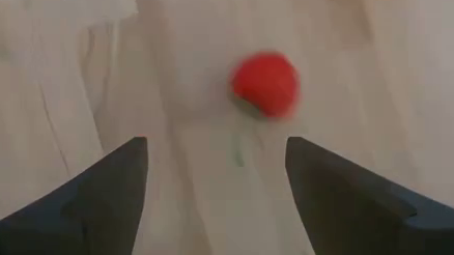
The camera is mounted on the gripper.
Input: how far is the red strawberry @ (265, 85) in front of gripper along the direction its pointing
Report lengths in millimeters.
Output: 78
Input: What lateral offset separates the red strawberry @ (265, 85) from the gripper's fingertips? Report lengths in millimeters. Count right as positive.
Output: 31
